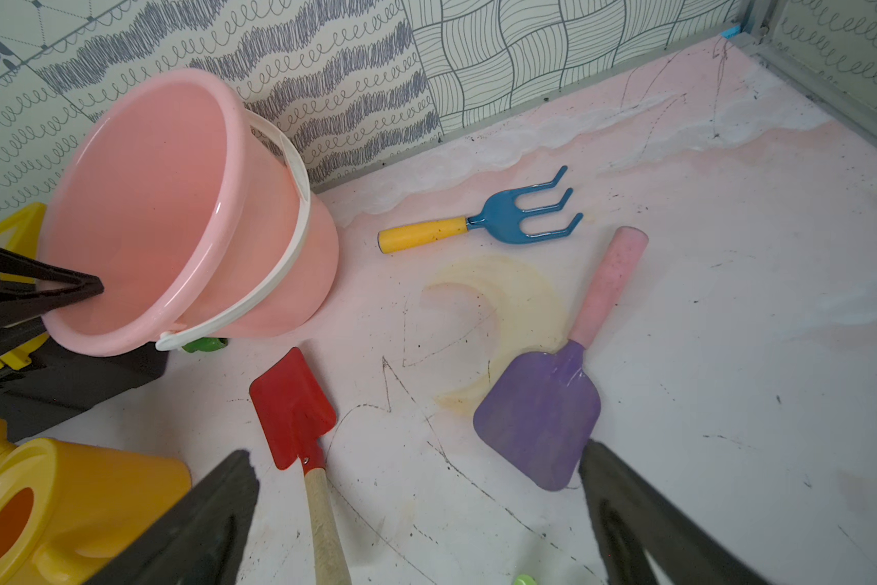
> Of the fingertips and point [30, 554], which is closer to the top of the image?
The fingertips.
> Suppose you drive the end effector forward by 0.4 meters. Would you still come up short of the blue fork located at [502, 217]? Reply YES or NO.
NO.
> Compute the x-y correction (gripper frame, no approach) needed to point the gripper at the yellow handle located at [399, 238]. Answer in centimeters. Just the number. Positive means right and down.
[-1.8, 5.6]
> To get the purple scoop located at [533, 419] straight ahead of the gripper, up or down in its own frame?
down
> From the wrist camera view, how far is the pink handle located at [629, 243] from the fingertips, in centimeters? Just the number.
26.5
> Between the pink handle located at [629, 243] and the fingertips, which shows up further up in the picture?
The pink handle located at [629, 243].
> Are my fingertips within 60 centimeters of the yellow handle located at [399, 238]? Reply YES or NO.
YES.
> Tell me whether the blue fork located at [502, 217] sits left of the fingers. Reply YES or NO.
NO.
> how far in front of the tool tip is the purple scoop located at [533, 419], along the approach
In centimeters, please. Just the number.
12.5
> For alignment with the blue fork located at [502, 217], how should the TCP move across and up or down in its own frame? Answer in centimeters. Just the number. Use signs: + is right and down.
[9.2, 3.0]
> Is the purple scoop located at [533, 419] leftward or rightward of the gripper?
right
